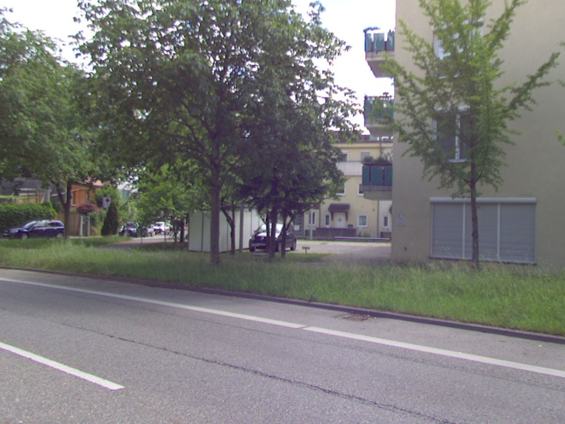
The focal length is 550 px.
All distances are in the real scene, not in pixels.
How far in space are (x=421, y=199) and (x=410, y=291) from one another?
9.87 meters

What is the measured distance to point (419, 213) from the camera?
63.0 feet

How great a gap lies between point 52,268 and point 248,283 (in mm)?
7705

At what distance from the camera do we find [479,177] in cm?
1474

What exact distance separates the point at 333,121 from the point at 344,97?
1.84 meters

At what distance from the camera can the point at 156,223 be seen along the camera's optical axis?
26.7 meters

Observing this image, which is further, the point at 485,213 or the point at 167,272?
the point at 485,213

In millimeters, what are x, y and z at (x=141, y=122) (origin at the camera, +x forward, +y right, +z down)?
(15550, -3919, -2454)

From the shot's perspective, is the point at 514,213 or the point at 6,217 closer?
the point at 514,213

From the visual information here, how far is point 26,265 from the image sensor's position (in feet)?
56.1

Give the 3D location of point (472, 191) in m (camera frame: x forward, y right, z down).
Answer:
(14.94, 5.33, -0.54)

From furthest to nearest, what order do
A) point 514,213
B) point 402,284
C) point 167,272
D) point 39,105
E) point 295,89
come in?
1. point 39,105
2. point 514,213
3. point 295,89
4. point 167,272
5. point 402,284

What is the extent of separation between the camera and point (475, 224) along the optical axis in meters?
18.1

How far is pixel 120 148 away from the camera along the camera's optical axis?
17.0 metres

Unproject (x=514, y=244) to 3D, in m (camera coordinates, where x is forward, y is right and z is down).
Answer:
(17.31, 7.56, 1.02)

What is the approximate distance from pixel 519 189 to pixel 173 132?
11.3 meters

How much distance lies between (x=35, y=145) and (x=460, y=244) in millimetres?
15148

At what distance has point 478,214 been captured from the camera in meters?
18.1

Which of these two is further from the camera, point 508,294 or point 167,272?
point 167,272

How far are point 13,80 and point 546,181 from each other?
17.8 meters

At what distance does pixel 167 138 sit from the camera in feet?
51.8

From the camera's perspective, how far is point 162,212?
24.5 meters

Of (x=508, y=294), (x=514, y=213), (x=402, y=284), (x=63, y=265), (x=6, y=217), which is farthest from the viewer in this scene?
(x=6, y=217)
